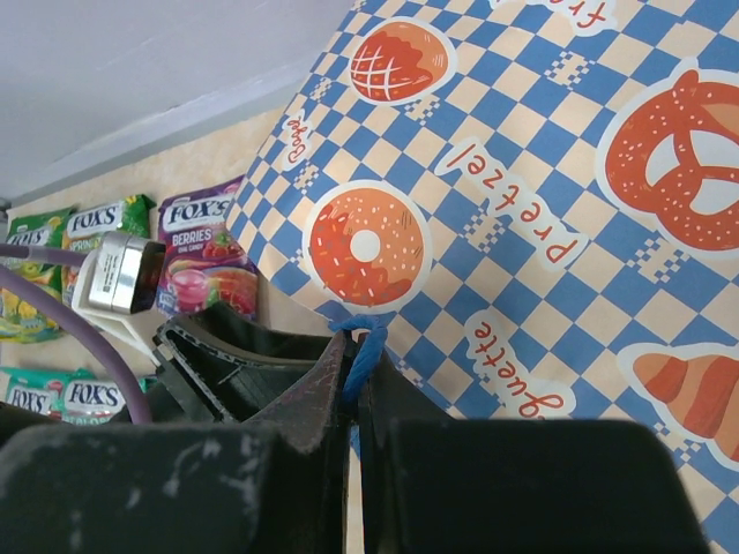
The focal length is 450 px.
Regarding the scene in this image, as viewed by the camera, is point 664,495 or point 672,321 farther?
point 672,321

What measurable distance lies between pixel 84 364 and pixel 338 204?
48.3 cm

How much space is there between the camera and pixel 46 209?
23.46 inches

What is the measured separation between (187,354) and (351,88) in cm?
14.6

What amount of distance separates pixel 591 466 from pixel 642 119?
0.522ft

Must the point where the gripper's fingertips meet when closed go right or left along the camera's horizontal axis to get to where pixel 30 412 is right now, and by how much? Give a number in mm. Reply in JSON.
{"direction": "left", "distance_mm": 156}

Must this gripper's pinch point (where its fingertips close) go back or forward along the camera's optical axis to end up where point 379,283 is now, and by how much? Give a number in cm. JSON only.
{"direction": "forward", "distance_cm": 2.2}

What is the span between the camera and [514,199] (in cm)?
16.0

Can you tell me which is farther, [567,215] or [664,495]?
[567,215]

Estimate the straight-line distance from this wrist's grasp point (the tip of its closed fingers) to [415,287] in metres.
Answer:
0.03

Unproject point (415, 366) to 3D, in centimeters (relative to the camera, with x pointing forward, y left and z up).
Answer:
(15.9, -1.6, -3.0)

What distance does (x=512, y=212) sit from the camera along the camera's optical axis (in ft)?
0.52

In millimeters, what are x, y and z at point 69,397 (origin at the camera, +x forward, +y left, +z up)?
(479, 321, -125)

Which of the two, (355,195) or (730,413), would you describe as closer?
(730,413)

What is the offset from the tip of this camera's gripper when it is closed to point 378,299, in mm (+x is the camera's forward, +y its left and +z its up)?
(22, -7, 13)

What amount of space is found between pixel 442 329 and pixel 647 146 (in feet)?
0.30

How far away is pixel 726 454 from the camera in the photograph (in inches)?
4.70

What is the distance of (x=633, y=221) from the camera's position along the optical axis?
0.467 feet

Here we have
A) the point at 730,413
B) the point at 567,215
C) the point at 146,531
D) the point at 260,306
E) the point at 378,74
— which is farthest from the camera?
the point at 260,306

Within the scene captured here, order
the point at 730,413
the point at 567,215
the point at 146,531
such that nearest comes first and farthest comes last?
the point at 146,531, the point at 730,413, the point at 567,215

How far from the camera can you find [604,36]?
0.557 feet

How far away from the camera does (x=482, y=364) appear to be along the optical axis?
0.496 ft

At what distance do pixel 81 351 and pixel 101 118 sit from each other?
0.27 meters

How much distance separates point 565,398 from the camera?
0.452 ft

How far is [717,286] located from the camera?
5.06 inches

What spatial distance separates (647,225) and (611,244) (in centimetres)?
1.2

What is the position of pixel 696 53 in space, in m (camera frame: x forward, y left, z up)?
(0.154, -0.113, 0.078)
